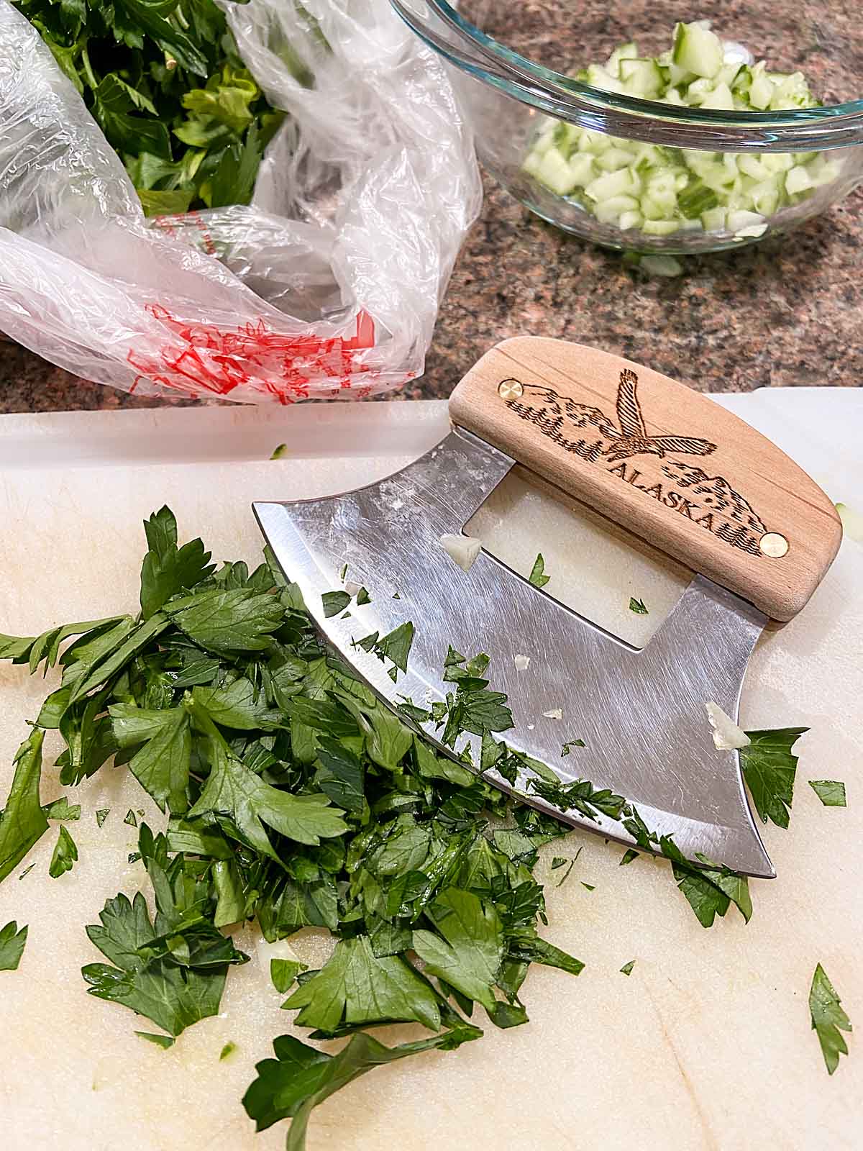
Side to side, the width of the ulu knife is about 133mm.
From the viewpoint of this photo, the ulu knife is 387mm away.
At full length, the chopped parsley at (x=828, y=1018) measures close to 25mm.
